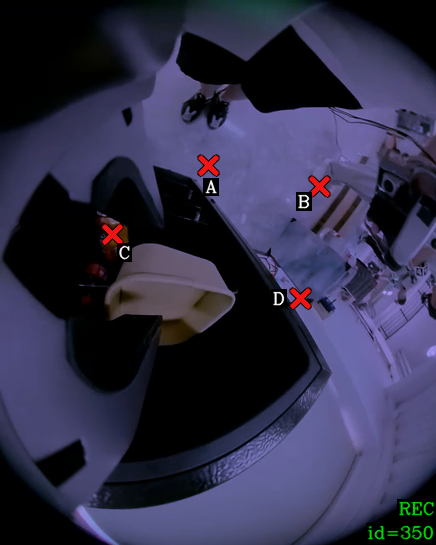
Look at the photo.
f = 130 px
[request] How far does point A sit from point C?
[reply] 82.3 cm
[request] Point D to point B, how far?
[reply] 124.4 cm
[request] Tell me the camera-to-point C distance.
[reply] 21.1 cm
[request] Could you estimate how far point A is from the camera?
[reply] 71.3 cm
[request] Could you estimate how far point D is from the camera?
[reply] 114.2 cm
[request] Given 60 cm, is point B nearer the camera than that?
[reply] No
